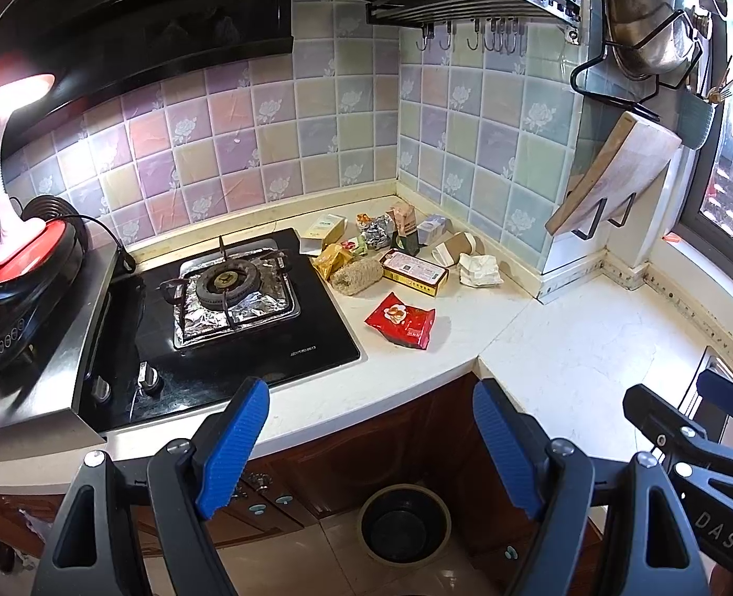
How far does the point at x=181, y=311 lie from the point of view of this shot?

54.9 cm

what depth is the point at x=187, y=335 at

50.3 cm

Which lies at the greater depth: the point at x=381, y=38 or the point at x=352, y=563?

the point at x=352, y=563

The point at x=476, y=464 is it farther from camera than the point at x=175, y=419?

yep

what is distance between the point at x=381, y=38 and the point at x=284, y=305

70.1 cm

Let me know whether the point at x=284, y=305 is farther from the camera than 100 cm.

nope

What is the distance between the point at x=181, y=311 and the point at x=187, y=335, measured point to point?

7.4 cm

